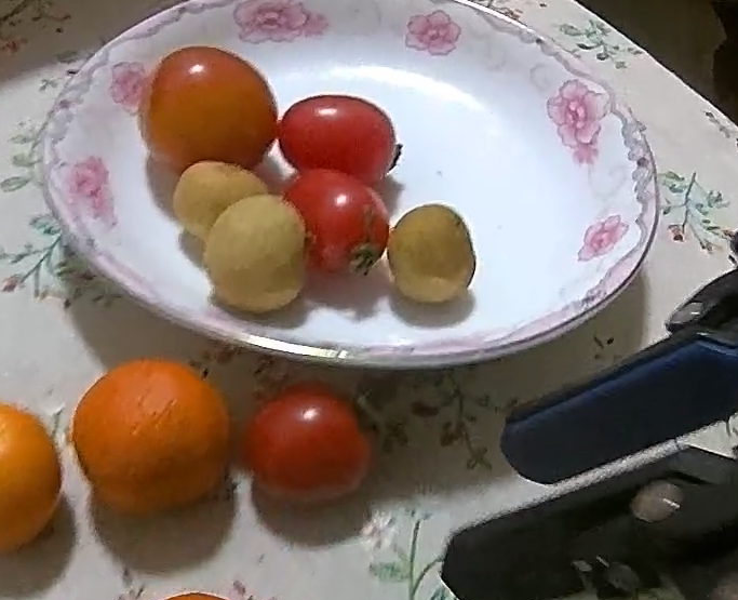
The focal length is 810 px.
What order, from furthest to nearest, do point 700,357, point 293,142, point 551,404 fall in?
point 293,142
point 551,404
point 700,357

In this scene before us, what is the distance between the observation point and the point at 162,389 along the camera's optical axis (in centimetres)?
16.9

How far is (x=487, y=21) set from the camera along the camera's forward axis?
28.7 cm

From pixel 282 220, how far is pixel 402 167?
2.86 inches

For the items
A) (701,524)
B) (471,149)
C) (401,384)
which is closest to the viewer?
(701,524)

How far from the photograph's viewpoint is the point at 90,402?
0.549ft

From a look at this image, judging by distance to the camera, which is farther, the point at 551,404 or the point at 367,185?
the point at 367,185

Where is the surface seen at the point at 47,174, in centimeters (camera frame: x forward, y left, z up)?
(21.0, 8.7, 3.7)

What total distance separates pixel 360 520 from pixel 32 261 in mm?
129

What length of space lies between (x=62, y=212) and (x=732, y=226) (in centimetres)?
22.6

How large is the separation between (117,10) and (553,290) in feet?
0.75

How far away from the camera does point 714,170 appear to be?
29.7 centimetres

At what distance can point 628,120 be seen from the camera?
0.25 metres

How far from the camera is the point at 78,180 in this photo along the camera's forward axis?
21.9 centimetres

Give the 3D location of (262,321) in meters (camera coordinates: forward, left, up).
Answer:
(0.211, 0.028, -0.006)

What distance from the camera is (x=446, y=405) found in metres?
0.21

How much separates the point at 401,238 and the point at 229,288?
46 millimetres

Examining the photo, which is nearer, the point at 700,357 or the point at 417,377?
the point at 700,357

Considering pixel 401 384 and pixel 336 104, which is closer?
pixel 401 384

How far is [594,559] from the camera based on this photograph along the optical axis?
0.12 meters

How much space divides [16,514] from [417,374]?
109 millimetres

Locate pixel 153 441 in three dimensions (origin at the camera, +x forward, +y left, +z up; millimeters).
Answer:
(164, 45, -29)

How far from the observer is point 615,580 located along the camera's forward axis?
0.12 metres
